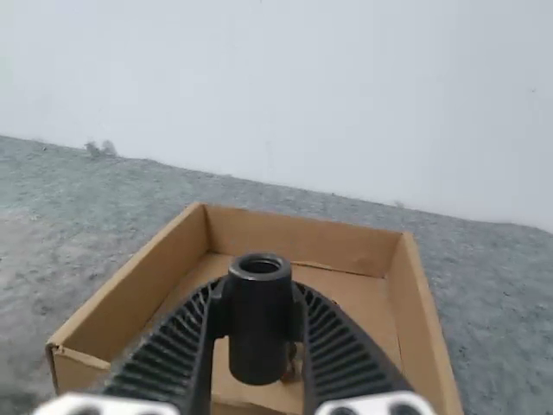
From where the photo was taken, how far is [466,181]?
38.3cm

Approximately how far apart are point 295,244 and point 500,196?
22.9cm

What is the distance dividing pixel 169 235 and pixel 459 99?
284 mm

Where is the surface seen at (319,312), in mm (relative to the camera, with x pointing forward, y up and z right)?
(105, -28, 9)

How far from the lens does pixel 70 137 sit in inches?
19.18

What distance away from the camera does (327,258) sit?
0.922ft

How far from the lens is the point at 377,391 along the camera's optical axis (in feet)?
0.261

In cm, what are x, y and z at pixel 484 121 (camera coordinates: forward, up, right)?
(35.9, 8.0, 18.3)

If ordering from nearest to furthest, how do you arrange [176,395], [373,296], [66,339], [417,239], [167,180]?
[176,395] < [66,339] < [373,296] < [417,239] < [167,180]

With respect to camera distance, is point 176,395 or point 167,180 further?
point 167,180

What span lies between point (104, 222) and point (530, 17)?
0.391 meters

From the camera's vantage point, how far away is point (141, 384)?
0.078 m

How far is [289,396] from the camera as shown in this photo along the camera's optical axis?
0.186m

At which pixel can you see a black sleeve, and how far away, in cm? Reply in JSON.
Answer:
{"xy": [258, 347], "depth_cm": 11.4}

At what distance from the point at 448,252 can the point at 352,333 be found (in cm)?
26.1

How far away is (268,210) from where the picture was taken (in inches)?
14.65

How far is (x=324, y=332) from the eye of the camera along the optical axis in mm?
97

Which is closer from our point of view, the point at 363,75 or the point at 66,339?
the point at 66,339
